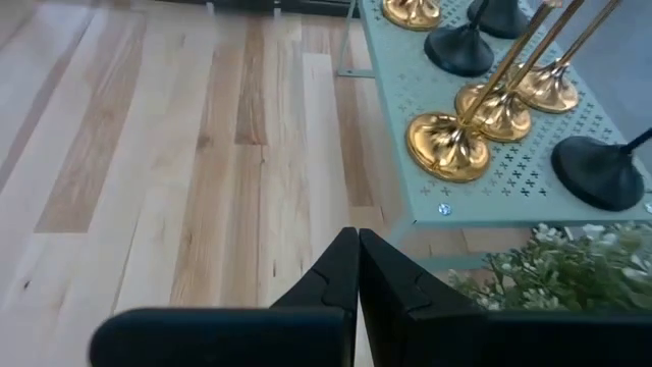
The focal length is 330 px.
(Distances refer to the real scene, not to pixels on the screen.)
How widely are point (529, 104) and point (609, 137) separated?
0.076 meters

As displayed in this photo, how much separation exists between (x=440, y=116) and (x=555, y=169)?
0.329ft

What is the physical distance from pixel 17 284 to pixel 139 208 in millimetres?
112

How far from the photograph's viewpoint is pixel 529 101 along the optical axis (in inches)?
11.62

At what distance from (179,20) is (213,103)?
0.613ft

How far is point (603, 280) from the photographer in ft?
0.595

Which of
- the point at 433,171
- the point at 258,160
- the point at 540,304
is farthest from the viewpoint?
the point at 258,160

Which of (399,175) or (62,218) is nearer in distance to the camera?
(399,175)

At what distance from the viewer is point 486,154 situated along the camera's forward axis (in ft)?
0.809

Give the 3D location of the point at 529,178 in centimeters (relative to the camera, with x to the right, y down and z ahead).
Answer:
(15.5, -0.6, 25.1)

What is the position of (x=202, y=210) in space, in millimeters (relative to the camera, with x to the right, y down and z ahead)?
(-131, 25, 347)

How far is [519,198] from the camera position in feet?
0.787

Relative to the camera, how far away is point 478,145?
0.807ft

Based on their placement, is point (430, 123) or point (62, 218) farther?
point (62, 218)

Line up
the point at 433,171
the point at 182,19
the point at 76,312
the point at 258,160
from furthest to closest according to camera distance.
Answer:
1. the point at 182,19
2. the point at 258,160
3. the point at 76,312
4. the point at 433,171

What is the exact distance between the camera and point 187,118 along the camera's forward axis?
40.9 cm

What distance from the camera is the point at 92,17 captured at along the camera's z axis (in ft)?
1.587

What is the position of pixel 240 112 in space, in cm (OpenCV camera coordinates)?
(-11.1, -9.6, 42.6)

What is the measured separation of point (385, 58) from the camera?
0.306 metres

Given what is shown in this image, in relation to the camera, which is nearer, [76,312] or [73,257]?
[76,312]

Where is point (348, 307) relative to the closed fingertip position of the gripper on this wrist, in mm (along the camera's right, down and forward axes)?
(-7, 3, -50)

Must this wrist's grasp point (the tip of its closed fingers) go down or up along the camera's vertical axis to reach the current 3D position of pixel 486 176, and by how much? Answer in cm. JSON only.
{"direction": "up", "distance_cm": 2.6}

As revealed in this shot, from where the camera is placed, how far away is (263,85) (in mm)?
458

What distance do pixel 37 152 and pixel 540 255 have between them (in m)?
0.482

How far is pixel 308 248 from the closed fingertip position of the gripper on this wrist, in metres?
0.239

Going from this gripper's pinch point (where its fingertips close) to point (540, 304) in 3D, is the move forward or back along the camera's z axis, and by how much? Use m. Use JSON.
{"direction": "forward", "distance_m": 0.067}

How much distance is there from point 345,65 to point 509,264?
1.269 ft
